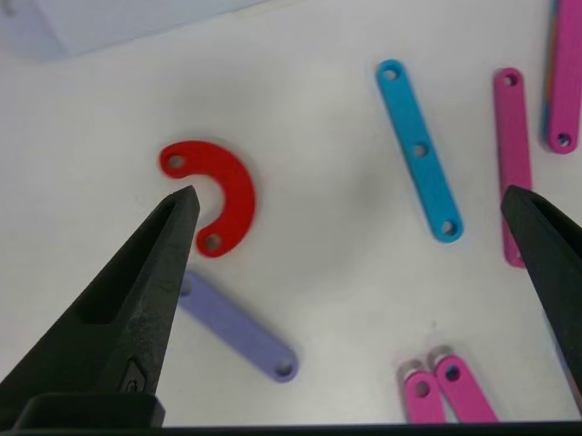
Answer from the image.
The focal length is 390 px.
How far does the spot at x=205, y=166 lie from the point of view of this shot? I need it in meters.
Approx. 0.228 m.

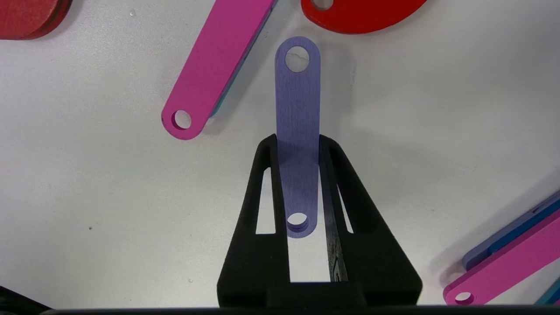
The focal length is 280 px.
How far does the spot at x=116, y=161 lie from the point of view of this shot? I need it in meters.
Approx. 0.156 m.

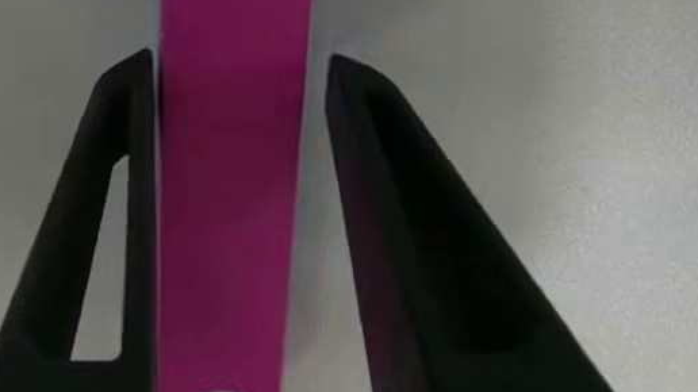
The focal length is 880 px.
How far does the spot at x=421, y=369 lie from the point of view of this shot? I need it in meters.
Approx. 0.081 m.

